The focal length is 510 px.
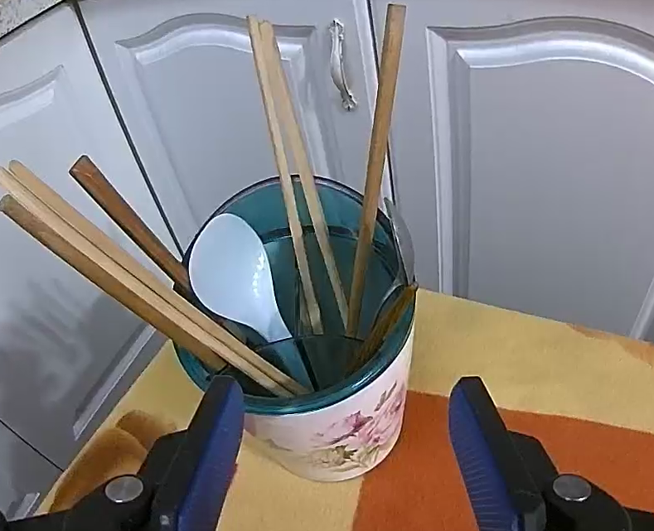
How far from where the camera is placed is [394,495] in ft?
0.92

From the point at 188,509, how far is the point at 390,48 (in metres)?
0.20

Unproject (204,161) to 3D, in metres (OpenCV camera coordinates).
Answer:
(-0.187, -0.158, 0.752)

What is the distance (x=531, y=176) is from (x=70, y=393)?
77.0 cm

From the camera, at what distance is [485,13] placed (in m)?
0.42

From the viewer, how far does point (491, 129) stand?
50.5 cm

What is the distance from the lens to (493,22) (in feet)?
1.38

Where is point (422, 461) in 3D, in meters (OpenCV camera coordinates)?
(0.058, 0.120, 0.292)

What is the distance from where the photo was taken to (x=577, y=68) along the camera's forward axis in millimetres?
413

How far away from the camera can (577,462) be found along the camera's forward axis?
0.877ft

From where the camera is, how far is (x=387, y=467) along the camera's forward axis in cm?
29.4

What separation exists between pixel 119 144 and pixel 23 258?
0.804 ft

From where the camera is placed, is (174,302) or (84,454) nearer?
(174,302)

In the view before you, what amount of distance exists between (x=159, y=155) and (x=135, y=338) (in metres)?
0.34

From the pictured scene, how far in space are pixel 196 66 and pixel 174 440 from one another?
2.001ft

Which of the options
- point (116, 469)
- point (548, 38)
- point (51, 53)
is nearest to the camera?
point (116, 469)

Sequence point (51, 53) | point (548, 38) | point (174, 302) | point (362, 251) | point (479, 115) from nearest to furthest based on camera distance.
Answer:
1. point (174, 302)
2. point (362, 251)
3. point (548, 38)
4. point (479, 115)
5. point (51, 53)

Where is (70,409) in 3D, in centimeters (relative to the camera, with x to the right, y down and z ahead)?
(-44.1, 24.8, 77.7)

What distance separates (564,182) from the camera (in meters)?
0.51

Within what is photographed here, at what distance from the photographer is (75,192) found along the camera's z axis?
71.2cm

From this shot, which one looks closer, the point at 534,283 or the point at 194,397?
the point at 194,397

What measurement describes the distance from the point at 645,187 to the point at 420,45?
27.9 centimetres

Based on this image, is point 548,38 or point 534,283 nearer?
point 548,38
